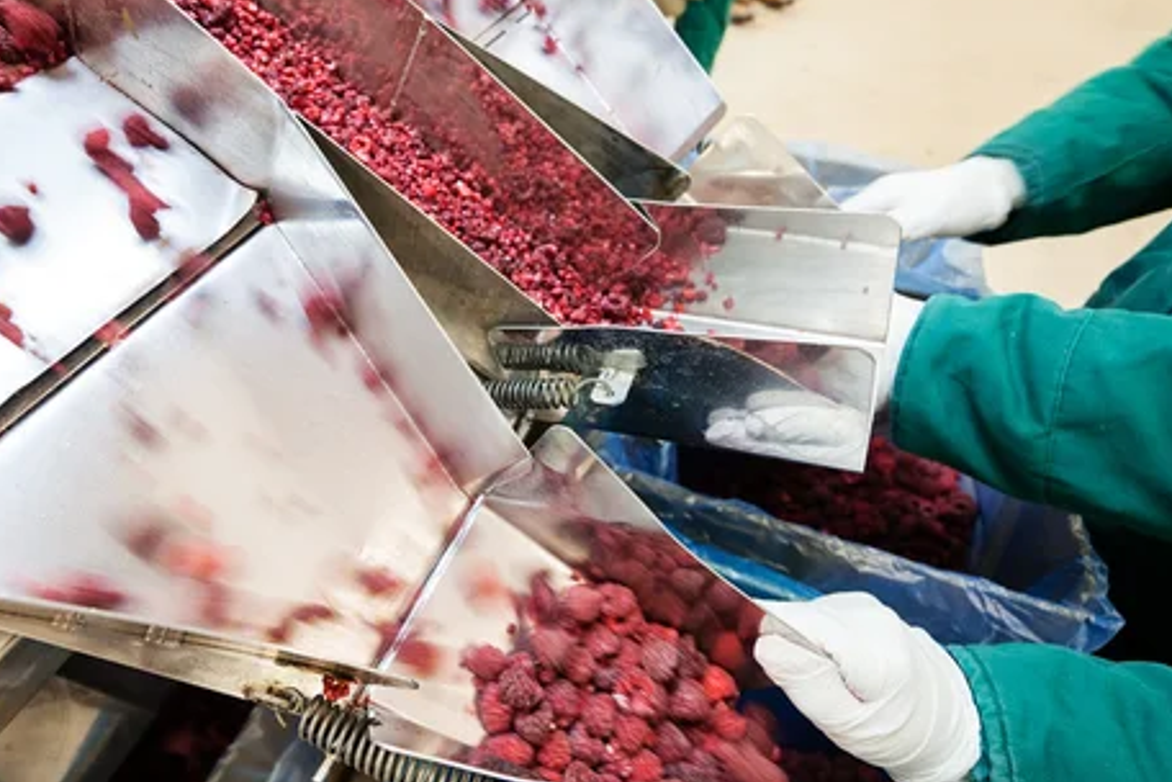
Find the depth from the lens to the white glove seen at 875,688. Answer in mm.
476 millimeters
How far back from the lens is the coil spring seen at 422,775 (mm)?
441 millimeters
